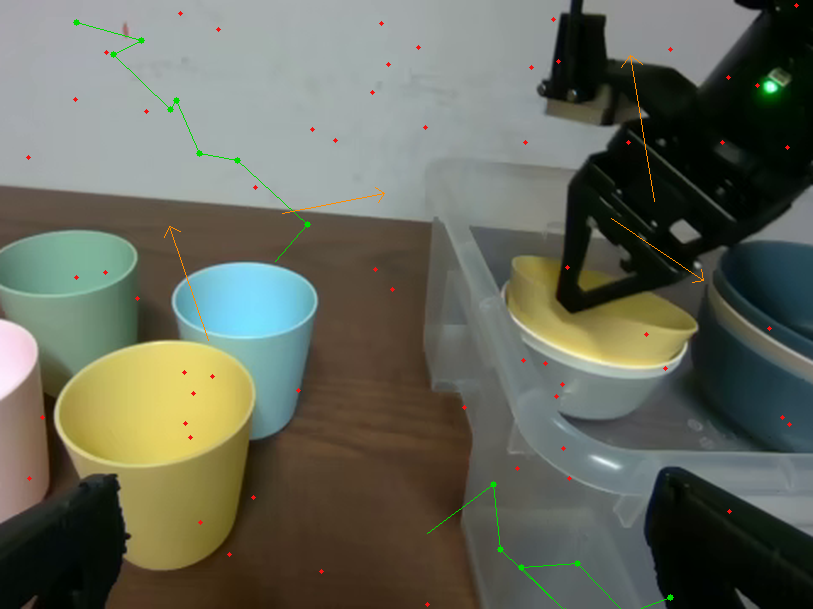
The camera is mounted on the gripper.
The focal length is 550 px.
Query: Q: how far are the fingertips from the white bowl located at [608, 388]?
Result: 26.1 cm.
